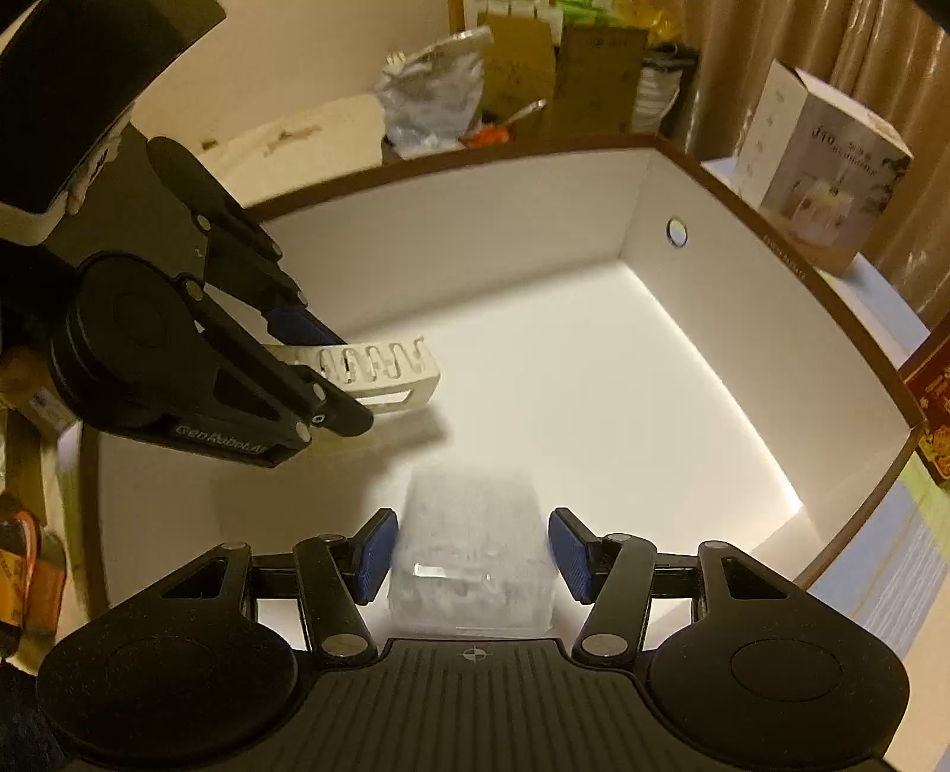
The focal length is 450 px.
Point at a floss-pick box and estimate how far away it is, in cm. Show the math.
Position in the image: (471, 562)
Endpoints: (396, 547), (550, 554)
Span in pixels = √((550 − 396)² + (554 − 547)²) = 154 px
True span ≈ 4.4 cm
Depth = focal length × true span / span in pixels = 450 × 4.4 / 154 = 12.9 cm
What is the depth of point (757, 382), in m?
0.23
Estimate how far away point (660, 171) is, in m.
0.24
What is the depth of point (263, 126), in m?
1.12
